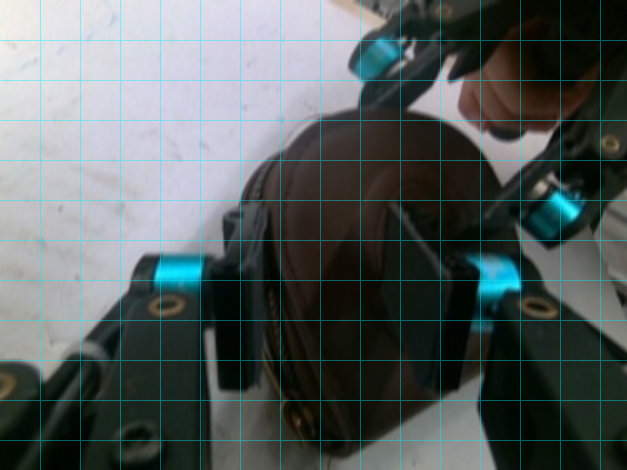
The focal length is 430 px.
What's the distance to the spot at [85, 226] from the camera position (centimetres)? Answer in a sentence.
The spot at [85, 226] has a depth from the camera of 12.5 centimetres.
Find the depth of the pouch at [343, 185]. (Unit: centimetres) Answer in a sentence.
Seen from the camera, the pouch at [343, 185] lies at a depth of 10.5 centimetres.
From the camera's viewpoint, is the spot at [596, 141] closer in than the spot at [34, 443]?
no
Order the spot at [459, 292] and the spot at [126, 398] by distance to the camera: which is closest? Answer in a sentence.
Comparing the spot at [459, 292] and the spot at [126, 398], the smaller distance from the camera belongs to the spot at [126, 398].
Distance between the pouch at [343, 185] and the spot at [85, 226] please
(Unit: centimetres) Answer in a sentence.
The 3D distance between the pouch at [343, 185] and the spot at [85, 226] comes to 8.0 centimetres.
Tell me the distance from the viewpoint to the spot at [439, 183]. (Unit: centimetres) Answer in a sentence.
In camera coordinates, the spot at [439, 183] has a depth of 12.7 centimetres.
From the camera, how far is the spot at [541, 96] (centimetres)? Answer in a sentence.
In camera coordinates, the spot at [541, 96] has a depth of 18.4 centimetres.
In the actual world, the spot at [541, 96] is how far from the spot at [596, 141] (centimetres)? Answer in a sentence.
The Euclidean distance from the spot at [541, 96] to the spot at [596, 141] measures 6.6 centimetres.
